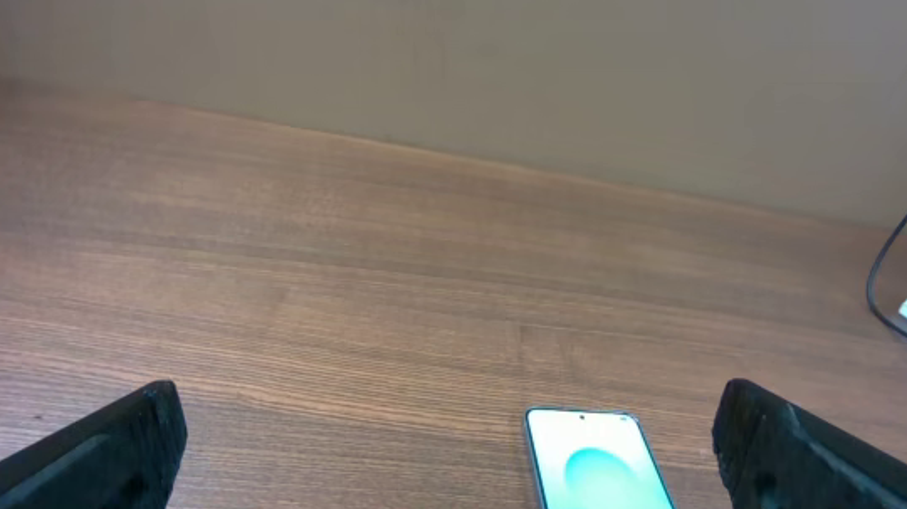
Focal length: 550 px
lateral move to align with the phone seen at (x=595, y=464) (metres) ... right 0.078
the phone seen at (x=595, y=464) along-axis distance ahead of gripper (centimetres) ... 13.6
